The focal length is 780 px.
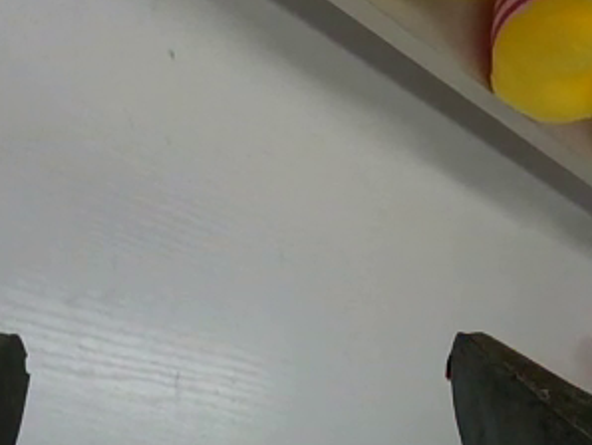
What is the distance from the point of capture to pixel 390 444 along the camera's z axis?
1.400 ft

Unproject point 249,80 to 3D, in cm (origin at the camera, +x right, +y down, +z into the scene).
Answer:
(-2.5, -7.3, 40.5)

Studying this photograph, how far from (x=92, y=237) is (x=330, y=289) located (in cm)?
13.8

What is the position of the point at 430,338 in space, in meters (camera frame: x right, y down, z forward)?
(0.079, 0.069, 0.461)

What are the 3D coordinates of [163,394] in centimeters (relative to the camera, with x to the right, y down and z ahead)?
(-6.0, 7.7, 34.5)

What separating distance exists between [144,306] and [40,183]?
70 millimetres

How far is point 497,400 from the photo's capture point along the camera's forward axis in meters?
0.124

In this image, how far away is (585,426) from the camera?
0.312ft

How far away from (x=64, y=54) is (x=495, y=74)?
0.216 metres

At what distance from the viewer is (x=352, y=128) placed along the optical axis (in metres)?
0.447

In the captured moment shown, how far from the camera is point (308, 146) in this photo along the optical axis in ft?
1.389

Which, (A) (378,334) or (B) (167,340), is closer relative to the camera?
(B) (167,340)

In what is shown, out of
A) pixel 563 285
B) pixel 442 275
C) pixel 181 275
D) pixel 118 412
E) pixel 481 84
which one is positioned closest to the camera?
pixel 118 412

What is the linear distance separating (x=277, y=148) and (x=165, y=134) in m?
0.067

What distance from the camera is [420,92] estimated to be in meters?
0.489

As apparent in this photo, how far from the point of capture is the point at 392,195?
459mm

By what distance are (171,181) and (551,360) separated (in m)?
0.309

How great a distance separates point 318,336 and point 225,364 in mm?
61

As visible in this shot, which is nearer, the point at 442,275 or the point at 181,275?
the point at 181,275

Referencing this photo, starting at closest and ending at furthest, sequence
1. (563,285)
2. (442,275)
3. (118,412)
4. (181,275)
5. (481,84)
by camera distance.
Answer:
(118,412) → (181,275) → (481,84) → (442,275) → (563,285)

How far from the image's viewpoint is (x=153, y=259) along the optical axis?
0.352 meters

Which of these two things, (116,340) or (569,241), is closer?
(116,340)

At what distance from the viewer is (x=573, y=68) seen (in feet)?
1.240
